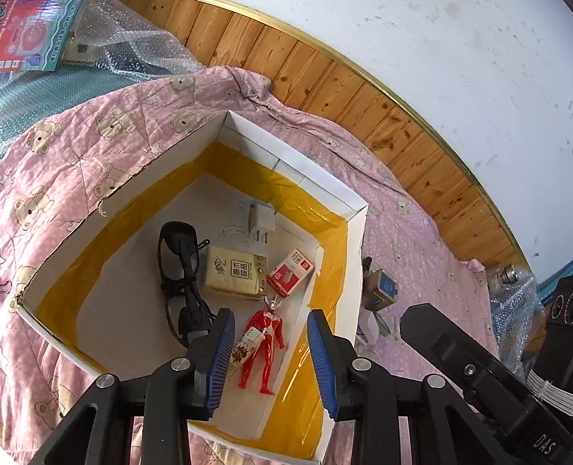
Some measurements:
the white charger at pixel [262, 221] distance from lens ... 354mm
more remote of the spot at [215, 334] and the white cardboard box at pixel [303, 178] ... the white cardboard box at pixel [303, 178]
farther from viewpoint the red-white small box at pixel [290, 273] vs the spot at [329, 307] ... the red-white small box at pixel [290, 273]
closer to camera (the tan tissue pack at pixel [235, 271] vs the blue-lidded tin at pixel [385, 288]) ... the tan tissue pack
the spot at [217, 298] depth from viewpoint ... 275mm
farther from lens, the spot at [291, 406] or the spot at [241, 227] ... the spot at [241, 227]
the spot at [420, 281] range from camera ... 535mm
